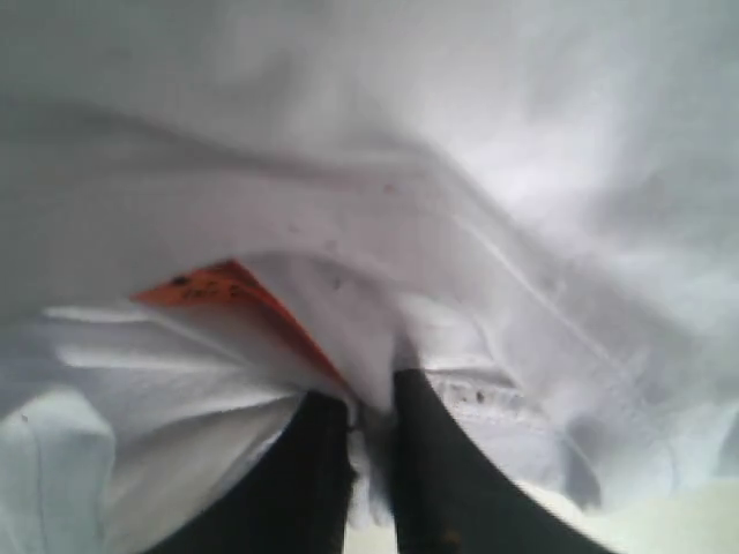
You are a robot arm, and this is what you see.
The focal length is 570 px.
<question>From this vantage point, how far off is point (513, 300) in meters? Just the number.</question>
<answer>0.114</answer>
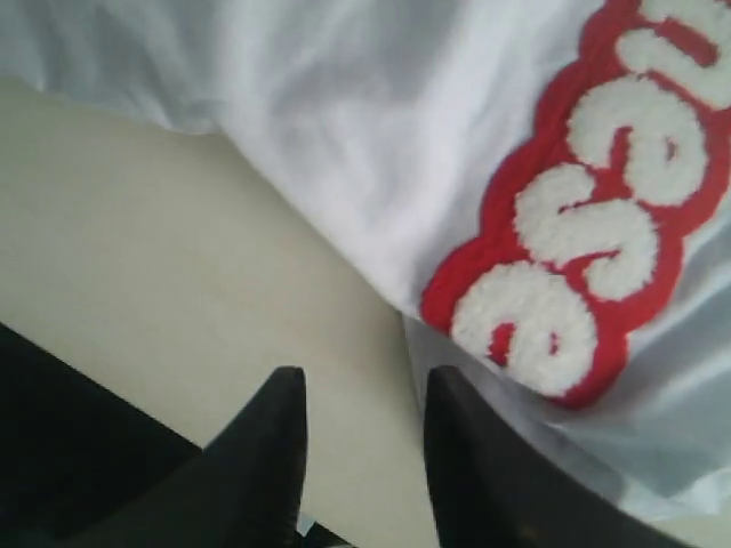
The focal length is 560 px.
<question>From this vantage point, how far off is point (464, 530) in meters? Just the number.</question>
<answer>0.087</answer>
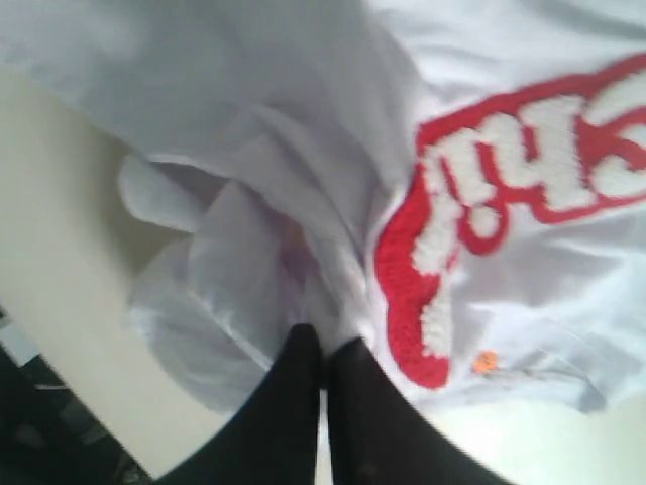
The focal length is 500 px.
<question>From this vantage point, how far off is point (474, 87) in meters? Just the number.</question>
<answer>0.239</answer>
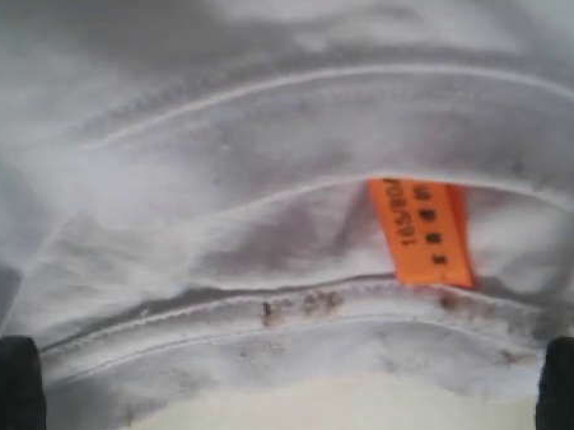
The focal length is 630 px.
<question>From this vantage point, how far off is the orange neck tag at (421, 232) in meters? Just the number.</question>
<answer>0.118</answer>
